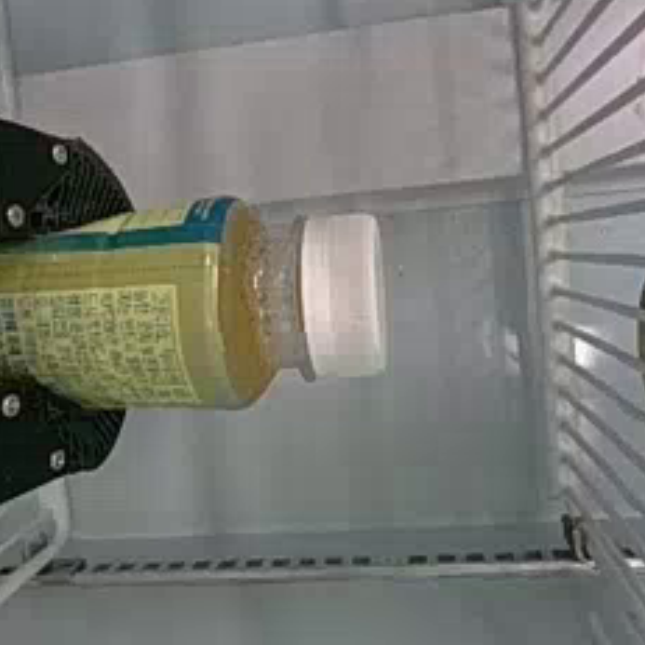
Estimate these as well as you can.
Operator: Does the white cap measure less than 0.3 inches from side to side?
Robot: Nope.
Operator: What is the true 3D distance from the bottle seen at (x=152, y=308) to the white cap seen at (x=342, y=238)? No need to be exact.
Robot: 2 inches
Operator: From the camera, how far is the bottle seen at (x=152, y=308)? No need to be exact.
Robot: It's about 5 inches away.
